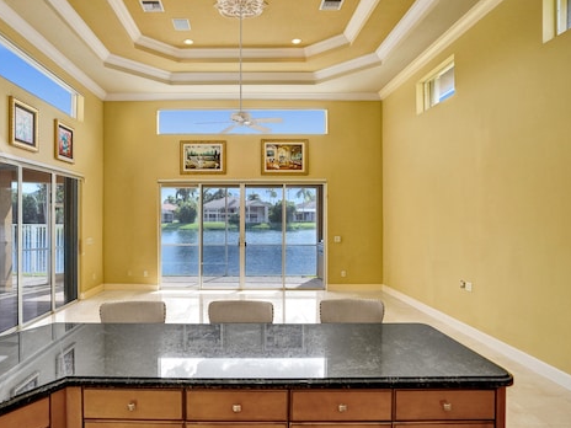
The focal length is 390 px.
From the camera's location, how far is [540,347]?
3.89 m

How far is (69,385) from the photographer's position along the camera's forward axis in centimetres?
136

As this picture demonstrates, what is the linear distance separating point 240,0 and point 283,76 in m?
2.31

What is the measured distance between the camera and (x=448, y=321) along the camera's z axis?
18.0ft

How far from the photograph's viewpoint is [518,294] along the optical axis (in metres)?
4.22

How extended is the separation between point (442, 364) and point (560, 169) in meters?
2.86

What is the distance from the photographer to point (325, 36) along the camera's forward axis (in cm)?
600

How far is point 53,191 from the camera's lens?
17.9ft

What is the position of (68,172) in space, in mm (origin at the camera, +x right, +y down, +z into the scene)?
(-3437, -654, 5850)

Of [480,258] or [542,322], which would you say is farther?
[480,258]

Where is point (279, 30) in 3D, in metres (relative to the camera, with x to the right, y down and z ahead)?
(-0.10, -2.63, 5.68)

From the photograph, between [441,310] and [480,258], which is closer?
[480,258]

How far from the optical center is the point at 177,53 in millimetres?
6153

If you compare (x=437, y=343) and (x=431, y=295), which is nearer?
(x=437, y=343)

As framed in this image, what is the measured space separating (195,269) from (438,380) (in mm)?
6662

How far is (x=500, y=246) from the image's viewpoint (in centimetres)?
450

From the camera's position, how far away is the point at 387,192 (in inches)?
306

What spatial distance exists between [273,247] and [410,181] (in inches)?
111

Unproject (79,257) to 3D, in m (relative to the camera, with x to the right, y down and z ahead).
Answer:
(-3.54, 0.75, 6.34)

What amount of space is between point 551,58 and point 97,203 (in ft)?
22.5

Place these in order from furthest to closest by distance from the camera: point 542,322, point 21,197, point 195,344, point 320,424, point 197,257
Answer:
point 197,257
point 21,197
point 542,322
point 195,344
point 320,424

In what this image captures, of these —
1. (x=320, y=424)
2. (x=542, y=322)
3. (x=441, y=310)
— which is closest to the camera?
(x=320, y=424)

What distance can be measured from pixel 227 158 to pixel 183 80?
1.66m
